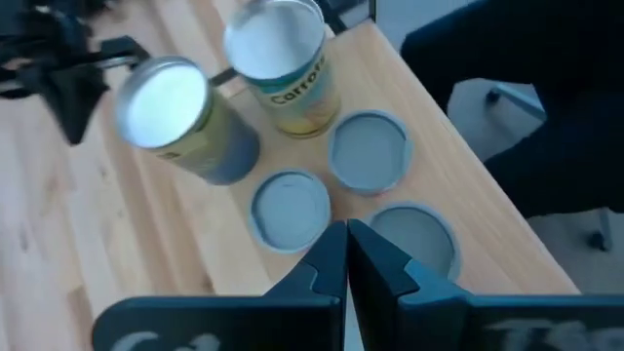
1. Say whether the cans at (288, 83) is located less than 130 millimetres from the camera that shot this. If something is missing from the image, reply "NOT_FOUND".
nope
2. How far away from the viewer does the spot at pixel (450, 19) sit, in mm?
662 millimetres
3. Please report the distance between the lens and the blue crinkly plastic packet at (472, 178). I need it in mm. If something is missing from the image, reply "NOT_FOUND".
NOT_FOUND
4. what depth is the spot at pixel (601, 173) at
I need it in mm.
501 millimetres
